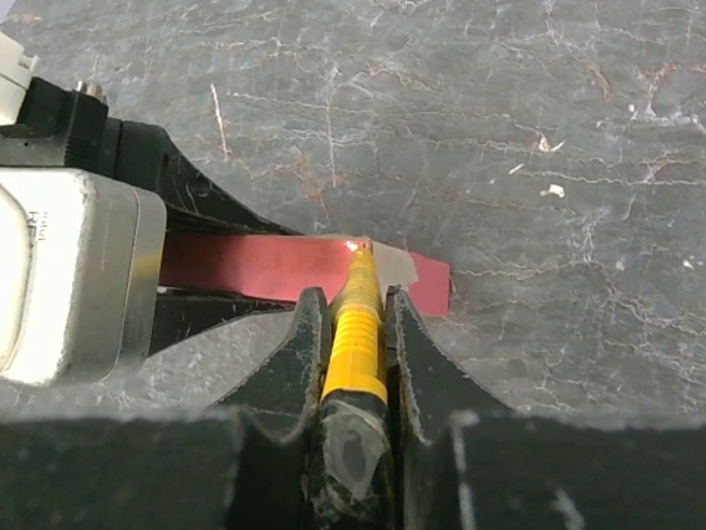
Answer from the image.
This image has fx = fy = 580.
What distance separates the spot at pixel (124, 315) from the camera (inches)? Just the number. 4.7
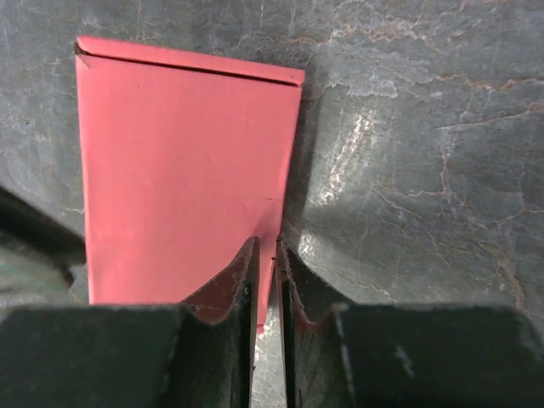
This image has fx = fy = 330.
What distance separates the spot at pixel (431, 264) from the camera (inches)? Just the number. 5.3
